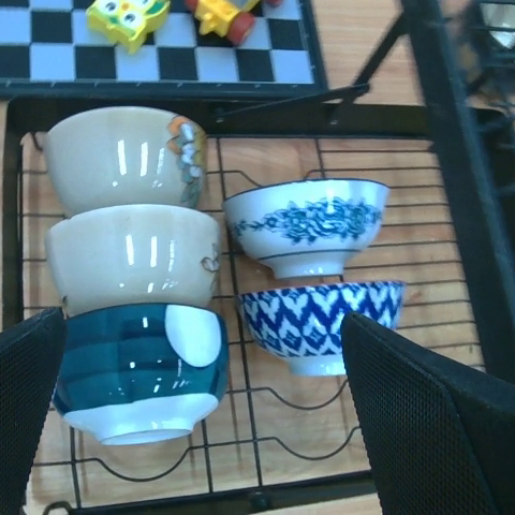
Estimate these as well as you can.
(1) Which horizontal direction in the frame leads the dish rack at (480, 254) to the blue-banded bowl at (293, 315)?
Solution: left
(2) in this photo, which way does the beige bowl at (132, 254) have to slide to end up at the blue-banded bowl at (293, 315): right or left?
Solution: right
(3) If the robot picked up the blue-banded bowl at (293, 315) and carried it to the dish rack at (480, 254), would that object end up farther from the camera or closer to it than where it started?
Solution: closer
(4) Taking the dish rack at (480, 254) as the reference, is the beige bowl at (132, 254) closer or farther from the camera's point of view?
Solution: farther
